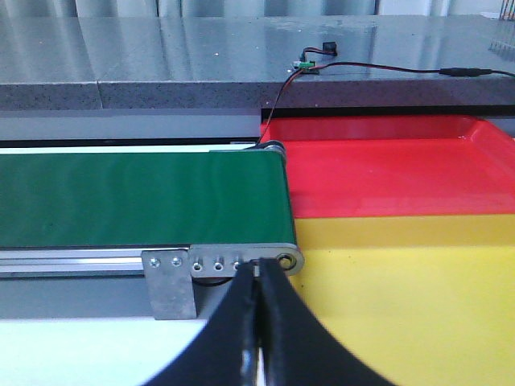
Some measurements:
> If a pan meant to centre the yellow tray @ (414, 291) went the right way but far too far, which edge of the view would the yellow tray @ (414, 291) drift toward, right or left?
left
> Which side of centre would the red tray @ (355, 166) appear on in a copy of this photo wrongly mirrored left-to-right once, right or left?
left
